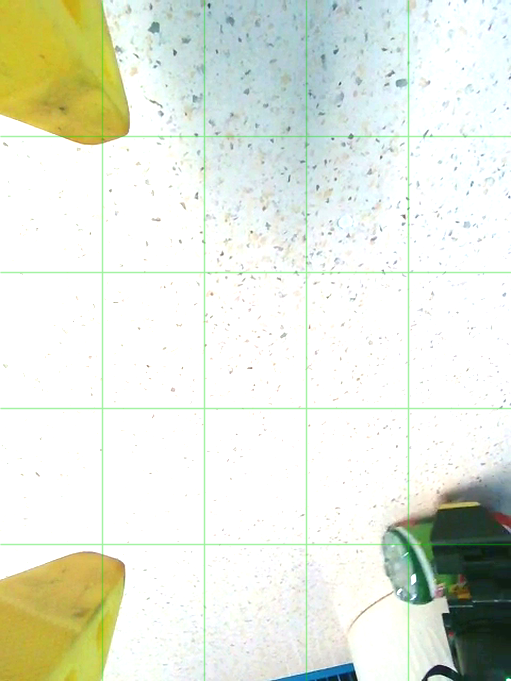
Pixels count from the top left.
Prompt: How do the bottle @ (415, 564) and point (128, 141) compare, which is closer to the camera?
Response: point (128, 141)

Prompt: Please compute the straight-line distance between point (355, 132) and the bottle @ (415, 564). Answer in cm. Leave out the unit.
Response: 34.6

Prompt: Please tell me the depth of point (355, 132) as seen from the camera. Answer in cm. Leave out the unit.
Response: 18.8

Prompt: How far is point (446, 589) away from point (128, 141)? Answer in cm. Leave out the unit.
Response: 39.2

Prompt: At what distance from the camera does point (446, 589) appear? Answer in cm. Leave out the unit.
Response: 33.7

